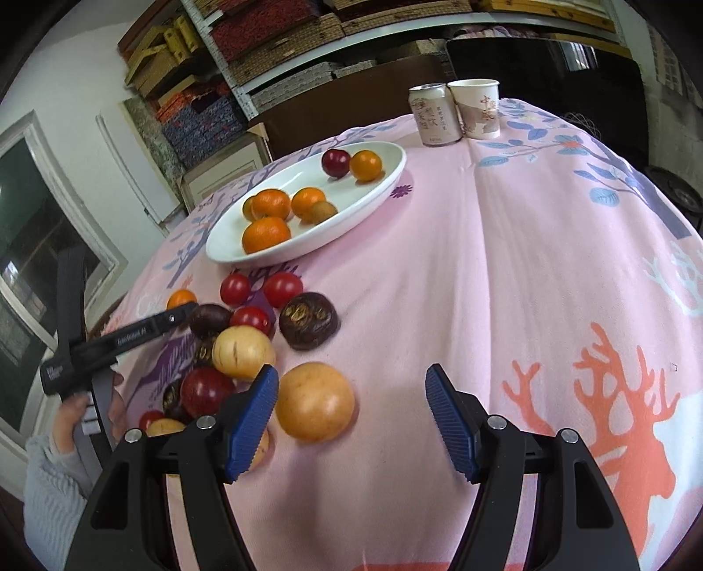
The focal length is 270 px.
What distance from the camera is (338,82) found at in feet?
2.78

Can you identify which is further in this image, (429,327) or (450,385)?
(429,327)

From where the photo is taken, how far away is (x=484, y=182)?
0.728ft

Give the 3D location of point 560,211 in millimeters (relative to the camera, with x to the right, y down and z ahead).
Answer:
(161, -69, 157)

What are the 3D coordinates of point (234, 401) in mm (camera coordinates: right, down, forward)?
(-43, 36, 86)

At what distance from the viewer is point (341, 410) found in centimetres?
12.0

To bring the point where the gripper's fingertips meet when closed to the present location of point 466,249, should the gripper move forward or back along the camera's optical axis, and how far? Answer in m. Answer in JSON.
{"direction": "forward", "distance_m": 0.048}

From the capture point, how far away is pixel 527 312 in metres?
0.13

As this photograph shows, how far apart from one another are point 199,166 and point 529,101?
5.184ft

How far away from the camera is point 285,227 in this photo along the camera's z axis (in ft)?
0.76

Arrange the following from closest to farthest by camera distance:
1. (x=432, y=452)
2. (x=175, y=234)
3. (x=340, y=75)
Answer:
(x=432, y=452) < (x=175, y=234) < (x=340, y=75)

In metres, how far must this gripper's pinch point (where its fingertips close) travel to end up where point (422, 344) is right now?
0.04

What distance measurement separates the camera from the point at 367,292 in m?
0.19

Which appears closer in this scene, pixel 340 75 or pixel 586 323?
pixel 586 323

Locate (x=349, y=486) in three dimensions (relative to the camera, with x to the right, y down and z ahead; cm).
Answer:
(-0.2, 8.9, 10.7)

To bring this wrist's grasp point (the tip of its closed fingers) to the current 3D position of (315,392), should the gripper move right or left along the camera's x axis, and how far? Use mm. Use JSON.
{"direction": "left", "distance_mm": 19}

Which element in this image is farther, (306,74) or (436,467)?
(306,74)

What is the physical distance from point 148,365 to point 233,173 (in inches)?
47.31

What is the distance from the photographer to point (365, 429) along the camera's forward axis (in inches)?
4.92

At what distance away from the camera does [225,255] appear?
0.27 m

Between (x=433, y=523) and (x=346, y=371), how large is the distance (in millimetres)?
97

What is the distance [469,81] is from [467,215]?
0.901 feet

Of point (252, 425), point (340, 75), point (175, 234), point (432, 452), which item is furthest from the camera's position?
point (340, 75)

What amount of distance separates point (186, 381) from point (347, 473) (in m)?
0.12

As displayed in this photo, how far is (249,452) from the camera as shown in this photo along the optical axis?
7.6cm

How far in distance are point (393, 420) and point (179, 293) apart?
9.66 inches

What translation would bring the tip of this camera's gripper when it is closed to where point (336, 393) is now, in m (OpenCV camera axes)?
(-0.009, 0.008, -0.006)
